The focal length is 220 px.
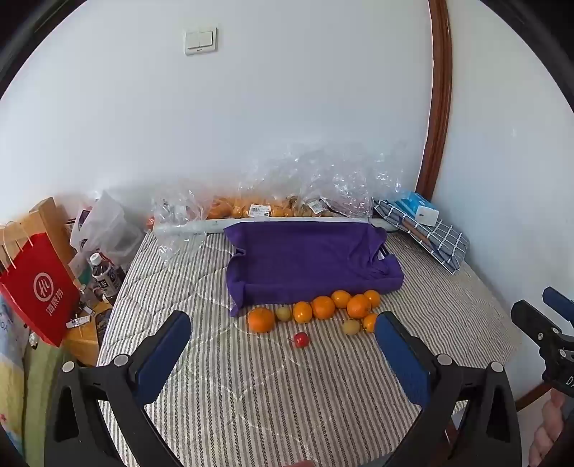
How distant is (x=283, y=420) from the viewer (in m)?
0.220

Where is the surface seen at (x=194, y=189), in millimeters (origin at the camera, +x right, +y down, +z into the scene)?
(-221, -146, 505)

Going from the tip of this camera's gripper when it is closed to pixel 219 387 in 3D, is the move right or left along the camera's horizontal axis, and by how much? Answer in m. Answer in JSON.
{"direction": "left", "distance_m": 0.088}

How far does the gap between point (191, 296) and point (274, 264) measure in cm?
18.0

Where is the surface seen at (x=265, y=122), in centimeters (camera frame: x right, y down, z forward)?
(-5.1, -35.5, 54.7)

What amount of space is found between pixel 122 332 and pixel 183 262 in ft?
0.686

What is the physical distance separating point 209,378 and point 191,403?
48 millimetres

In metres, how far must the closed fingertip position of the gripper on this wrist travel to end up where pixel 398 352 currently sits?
0.072

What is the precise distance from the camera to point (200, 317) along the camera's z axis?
13.55 inches

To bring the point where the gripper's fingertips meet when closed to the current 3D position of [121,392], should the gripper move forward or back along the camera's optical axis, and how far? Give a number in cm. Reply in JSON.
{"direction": "back", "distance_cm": 8.4}

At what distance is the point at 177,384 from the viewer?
244 millimetres

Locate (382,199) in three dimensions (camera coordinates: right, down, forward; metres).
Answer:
(0.276, -0.136, 0.559)

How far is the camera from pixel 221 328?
0.334 meters

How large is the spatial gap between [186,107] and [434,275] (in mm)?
784

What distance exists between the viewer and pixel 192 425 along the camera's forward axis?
19.8 centimetres

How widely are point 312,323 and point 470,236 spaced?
2.102 feet

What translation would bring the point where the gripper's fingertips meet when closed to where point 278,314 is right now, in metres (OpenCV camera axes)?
(-0.008, 0.071, 0.214)

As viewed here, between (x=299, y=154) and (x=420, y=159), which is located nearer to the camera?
(x=299, y=154)

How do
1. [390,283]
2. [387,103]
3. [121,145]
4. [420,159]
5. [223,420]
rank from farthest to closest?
[420,159]
[387,103]
[121,145]
[390,283]
[223,420]

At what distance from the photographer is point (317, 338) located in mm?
327

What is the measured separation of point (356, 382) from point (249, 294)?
8.78 inches

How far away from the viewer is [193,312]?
1.148ft

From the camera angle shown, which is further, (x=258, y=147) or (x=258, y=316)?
(x=258, y=147)

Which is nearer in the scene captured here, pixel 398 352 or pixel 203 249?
pixel 398 352

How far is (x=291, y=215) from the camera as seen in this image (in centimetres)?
59.5

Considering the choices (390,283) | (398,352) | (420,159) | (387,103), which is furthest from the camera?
(420,159)

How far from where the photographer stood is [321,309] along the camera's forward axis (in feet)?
1.130
